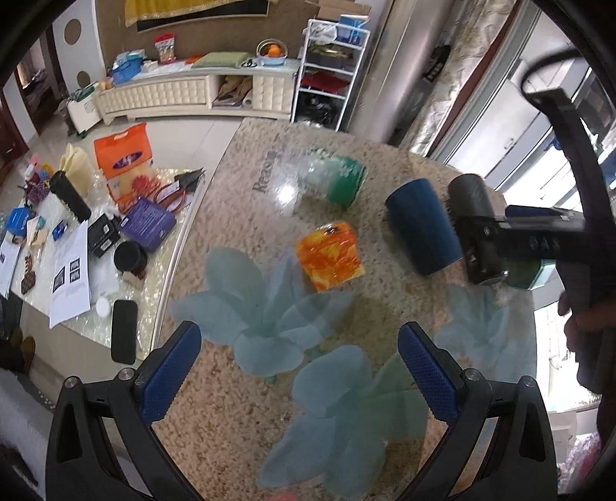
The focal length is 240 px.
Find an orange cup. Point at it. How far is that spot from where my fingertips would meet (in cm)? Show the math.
Where the fingertips would meet: pixel (302, 317), depth ≈ 13.1 cm
Orange cup: pixel (331, 254), depth ≈ 23.0 cm
Ahead = object depth - fingertip depth = 23.0 - 13.1 = 9.9 cm
Right of the fingertips ≈ 2.8 cm
Down from the fingertips ≈ -3.6 cm
Straight-line distance = √(ahead² + right² + down²) = √(9.9² + 2.8² + (-3.6)²) = 10.9 cm
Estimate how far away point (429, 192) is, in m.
0.280
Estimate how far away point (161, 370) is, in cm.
7.1
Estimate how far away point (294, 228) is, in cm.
31.1
